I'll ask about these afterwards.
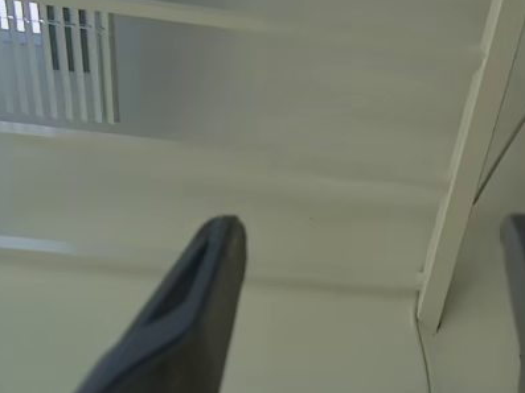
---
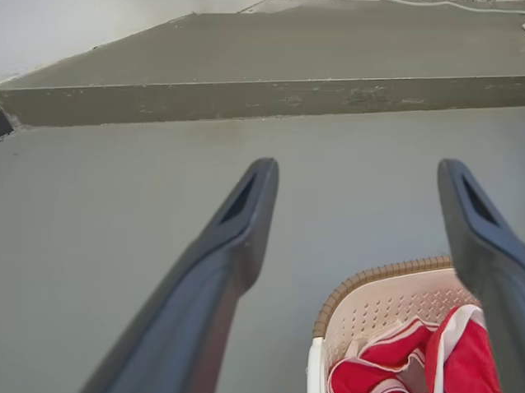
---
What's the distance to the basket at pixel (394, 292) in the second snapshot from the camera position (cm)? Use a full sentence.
Along the camera's viewing axis, the basket at pixel (394, 292) in the second snapshot is 36.8 cm out.
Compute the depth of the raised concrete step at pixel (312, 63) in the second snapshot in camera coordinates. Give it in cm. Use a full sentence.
Seen from the camera, the raised concrete step at pixel (312, 63) in the second snapshot lies at a depth of 67.2 cm.
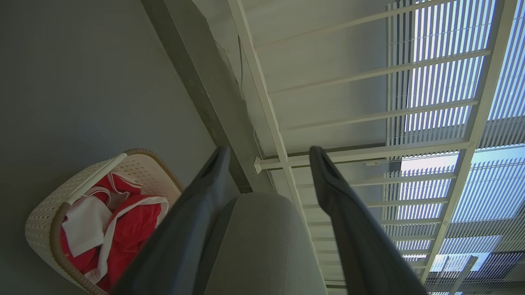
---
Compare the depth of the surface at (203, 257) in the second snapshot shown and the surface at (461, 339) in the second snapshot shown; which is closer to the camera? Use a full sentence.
In the comparison between the surface at (203, 257) in the second snapshot shown and the surface at (461, 339) in the second snapshot shown, the closer to the camera is the surface at (203, 257) in the second snapshot shown.
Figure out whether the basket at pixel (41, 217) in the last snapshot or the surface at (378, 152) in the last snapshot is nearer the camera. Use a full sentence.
When the surface at (378, 152) in the last snapshot and the basket at pixel (41, 217) in the last snapshot are compared by distance to the camera, the closer is the basket at pixel (41, 217) in the last snapshot.
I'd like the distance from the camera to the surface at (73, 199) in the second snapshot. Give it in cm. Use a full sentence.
The range from the camera to the surface at (73, 199) in the second snapshot is 60.4 cm.
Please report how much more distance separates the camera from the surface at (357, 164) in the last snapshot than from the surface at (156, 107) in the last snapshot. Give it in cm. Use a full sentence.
Taking the surface at (156, 107) in the last snapshot as the reference, the surface at (357, 164) in the last snapshot is farther away by 52.0 cm.
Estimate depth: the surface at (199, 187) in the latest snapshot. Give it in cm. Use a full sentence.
Relative to the camera, the surface at (199, 187) in the latest snapshot sits at a depth of 8.0 cm.
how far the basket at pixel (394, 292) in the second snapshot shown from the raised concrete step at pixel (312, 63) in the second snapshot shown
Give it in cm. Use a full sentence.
The straight-line distance between the basket at pixel (394, 292) in the second snapshot shown and the raised concrete step at pixel (312, 63) in the second snapshot shown is 44.1 cm.
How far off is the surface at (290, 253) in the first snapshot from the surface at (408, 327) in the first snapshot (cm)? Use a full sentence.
The vector from the surface at (408, 327) in the first snapshot to the surface at (290, 253) in the first snapshot has a length of 22.3 cm.
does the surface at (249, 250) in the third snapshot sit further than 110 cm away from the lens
no
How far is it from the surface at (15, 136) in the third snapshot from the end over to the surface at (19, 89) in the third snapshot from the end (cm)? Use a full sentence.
The 3D distance between the surface at (15, 136) in the third snapshot from the end and the surface at (19, 89) in the third snapshot from the end comes to 14.4 cm.
